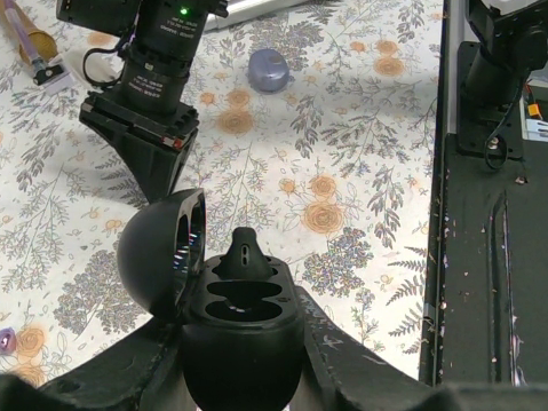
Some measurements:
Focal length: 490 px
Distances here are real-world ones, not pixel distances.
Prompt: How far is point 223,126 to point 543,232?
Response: 14.4 in

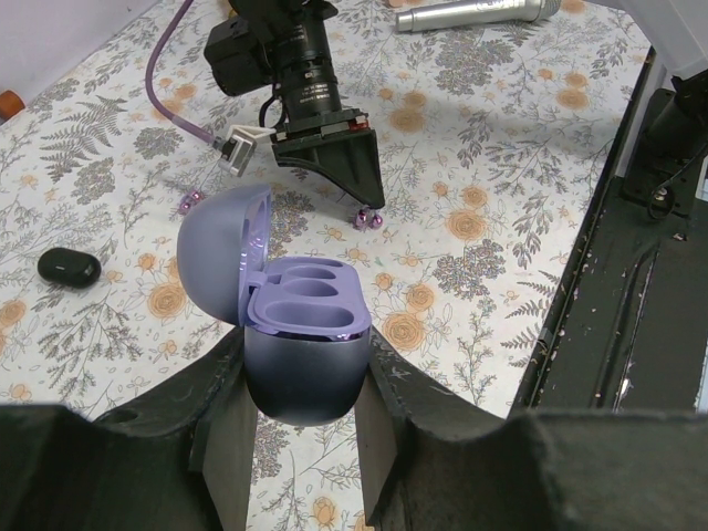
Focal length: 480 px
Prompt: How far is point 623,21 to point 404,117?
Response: 15.5 in

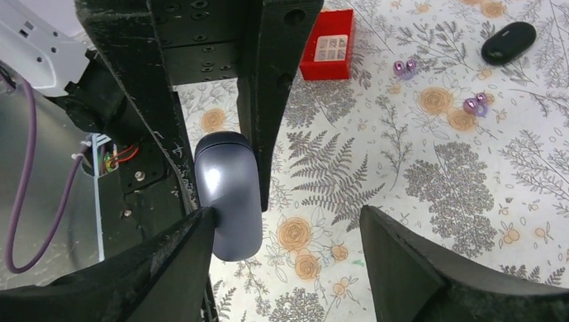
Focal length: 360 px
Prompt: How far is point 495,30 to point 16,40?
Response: 21.7 in

